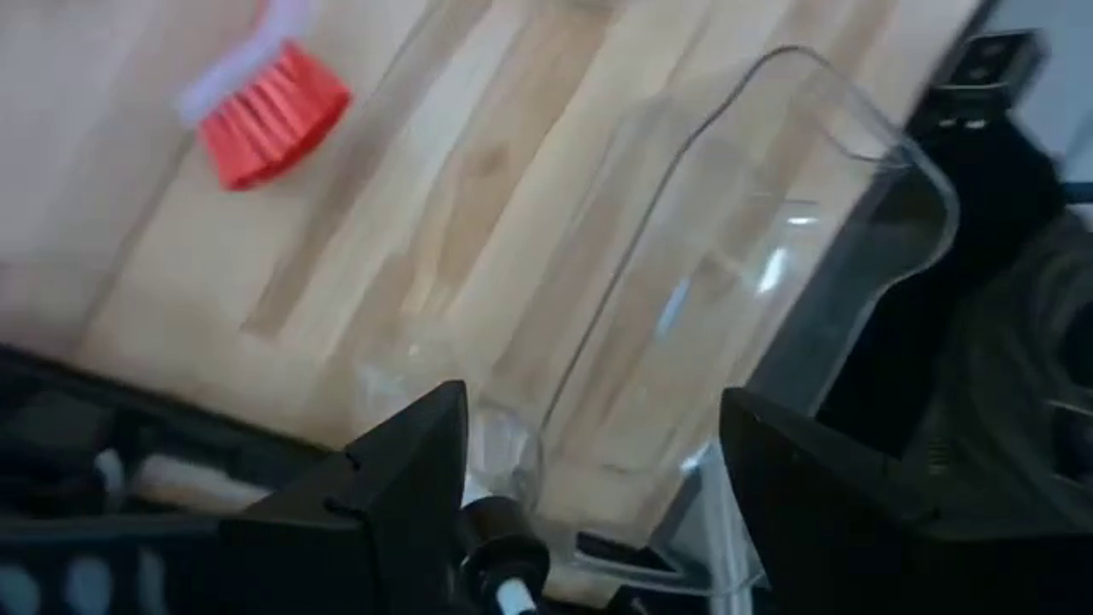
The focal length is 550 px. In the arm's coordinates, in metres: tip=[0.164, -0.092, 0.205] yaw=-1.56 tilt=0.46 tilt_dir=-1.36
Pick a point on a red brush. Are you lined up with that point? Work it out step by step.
Red brush: at (263, 105)
Where the gripper would land: (392, 249)
Offset right in the picture ≈ -0.056 m
Offset up in the picture ≈ 0.073 m
Picture right, in the arm's axes = (cos(yaw), sin(yaw)) = (cos(-1.56), sin(-1.56)) = (0.011, -1.000)
Picture up, in the arm's axes = (-sin(yaw), cos(yaw)) = (1.000, 0.011)
Move = offset right · picture right + offset up · picture up = -0.056 · (0.011, -1.000) + 0.073 · (1.000, 0.011) = (0.072, 0.057) m
Goal = tip + move = (0.164, -0.092) + (0.072, 0.057) = (0.236, -0.035) m
Distance to move = √(0.072² + 0.057²) = 0.092 m
Lined up (within 0.02 m)? 0.092 ≥ 0.02, so no
